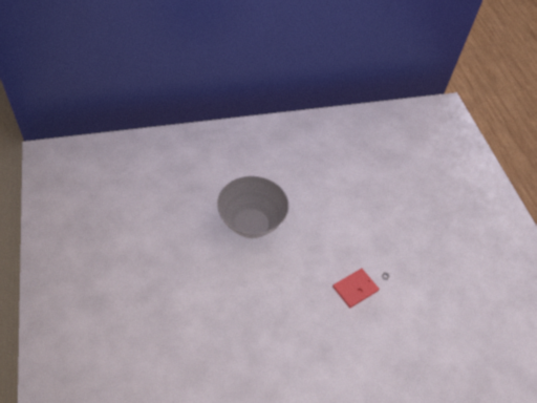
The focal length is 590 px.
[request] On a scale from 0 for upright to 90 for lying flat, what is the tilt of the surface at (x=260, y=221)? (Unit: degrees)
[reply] 90
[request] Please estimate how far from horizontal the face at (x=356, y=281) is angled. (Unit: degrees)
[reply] 0
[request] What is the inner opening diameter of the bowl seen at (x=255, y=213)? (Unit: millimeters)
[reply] 127
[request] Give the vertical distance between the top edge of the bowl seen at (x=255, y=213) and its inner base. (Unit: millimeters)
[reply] 62
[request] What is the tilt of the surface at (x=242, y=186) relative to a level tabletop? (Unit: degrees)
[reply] 67
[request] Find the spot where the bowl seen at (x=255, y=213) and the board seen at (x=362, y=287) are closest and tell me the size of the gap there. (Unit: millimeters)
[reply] 140
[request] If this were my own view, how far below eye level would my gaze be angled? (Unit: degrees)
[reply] 53
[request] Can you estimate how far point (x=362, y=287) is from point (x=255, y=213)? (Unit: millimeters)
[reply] 246
